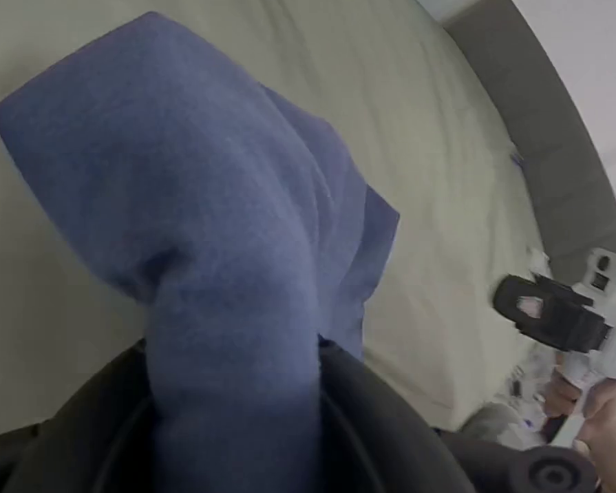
Pixel 412,248 or pixel 7,199, which one's closer?
A. pixel 412,248
B. pixel 7,199
B
Now determine: pixel 16,202 or pixel 124,323, which is farther from the camera?
A. pixel 16,202
B. pixel 124,323
B
Estimate the distance from the camera to pixel 364,43.
A. 9.3 in
B. 17.8 in
B
Answer this for the image: pixel 266,392 closer to the camera than pixel 462,162?
A. Yes
B. No
A
If I drew a straight line from pixel 124,323 to pixel 412,248, how long would it be?
A. 2.6 in
B. 11.0 in
C. 5.3 in
B
